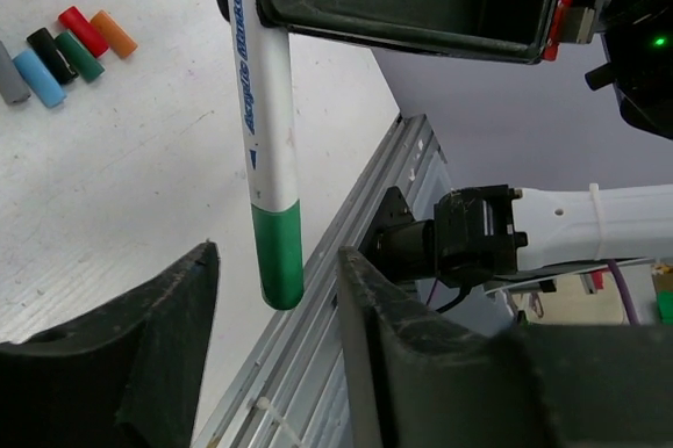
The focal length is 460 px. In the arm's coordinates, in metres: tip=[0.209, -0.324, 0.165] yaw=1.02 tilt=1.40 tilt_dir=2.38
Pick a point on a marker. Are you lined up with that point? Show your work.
Marker: at (260, 48)
Going straight down, the gripper lands at: (56, 307)
Gap right in the image ≈ -0.054 m, ignoring height (the point only appears right of the landing spot because of the viewpoint)
Gap up in the image ≈ 0.024 m
Image right, in the arm's axes = (cos(yaw), sin(yaw)) = (cos(1.02), sin(1.02)) = (0.523, 0.852)
Image up, in the arm's axes = (-sin(yaw), cos(yaw)) = (-0.852, 0.523)
Move = gap right * image right + gap up * image up = -0.054 * (0.523, 0.852) + 0.024 * (-0.852, 0.523) = (-0.049, -0.033) m
Goal = tip + move = (0.209, -0.324) + (-0.049, -0.033) = (0.160, -0.357) m
Distance to move = sqrt((-0.049)^2 + (-0.033)^2) = 0.059 m
Lined up (within 0.02 m)? 0.059 >= 0.02, so no
